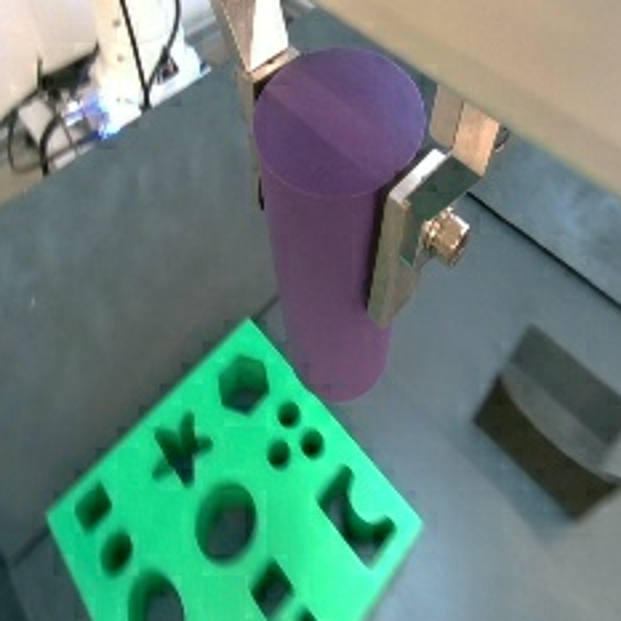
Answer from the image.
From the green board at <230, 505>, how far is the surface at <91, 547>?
Approx. 0.121m.

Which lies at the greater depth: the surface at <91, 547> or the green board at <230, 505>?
The green board at <230, 505>.

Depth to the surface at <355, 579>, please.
Approx. 0.338m.

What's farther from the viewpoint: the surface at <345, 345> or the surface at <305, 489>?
The surface at <305, 489>.

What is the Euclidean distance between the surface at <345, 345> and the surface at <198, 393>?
Approx. 0.292m.

